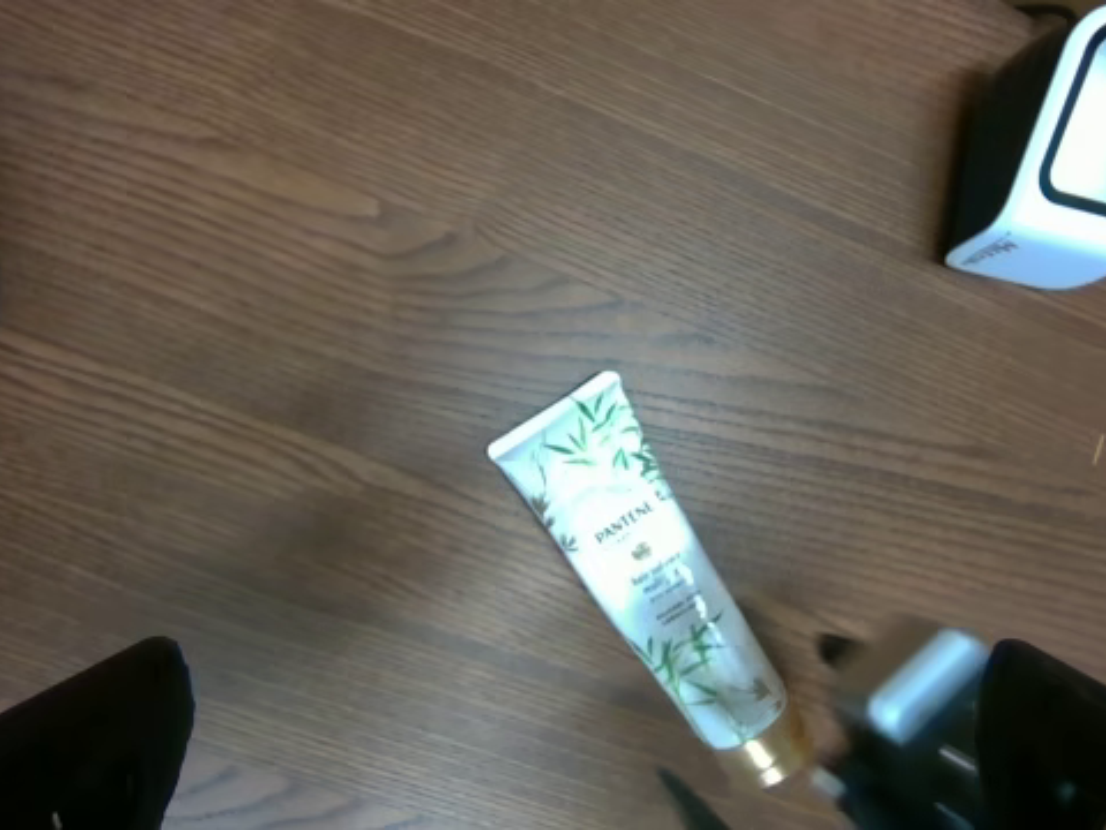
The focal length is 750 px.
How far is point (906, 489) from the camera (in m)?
0.423
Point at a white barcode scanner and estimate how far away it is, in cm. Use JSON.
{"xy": [1093, 107], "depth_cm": 35.9}
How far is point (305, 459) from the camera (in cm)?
36.9
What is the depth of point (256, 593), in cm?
36.4
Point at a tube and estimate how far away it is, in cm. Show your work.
Position in the image: (577, 459)
Edge pixels: (550, 409), (785, 775)
Size in the image = sqrt((785 - 550)^2 + (775 - 409)^2) = 435 px
Physical size: about 22.3 cm
Distance from the camera = focal length * physical size / size in the image = 750 * 22.3 / 435 = 38.4 cm
